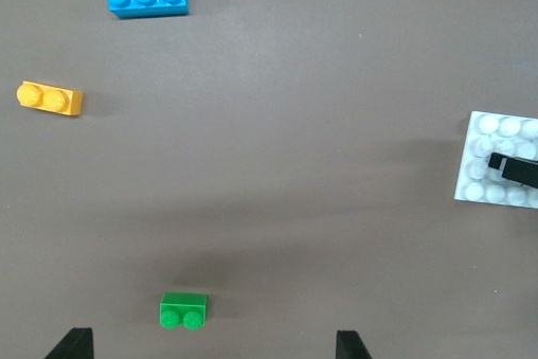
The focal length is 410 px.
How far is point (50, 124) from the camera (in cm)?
55.4
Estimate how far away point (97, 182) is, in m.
0.569
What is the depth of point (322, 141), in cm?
57.0
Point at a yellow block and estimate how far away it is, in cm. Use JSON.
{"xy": [50, 97], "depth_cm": 50.5}
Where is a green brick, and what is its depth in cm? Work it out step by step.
Position in the image: (184, 310)
Endpoints: (160, 310), (205, 312)
Apparent span = √((205 - 160)² + (312 - 310)²) = 45 px
True span ≈ 6.2 cm
Distance from the camera = focal length × true span / apparent span = 410 × 6.2 / 45 = 56.5 cm
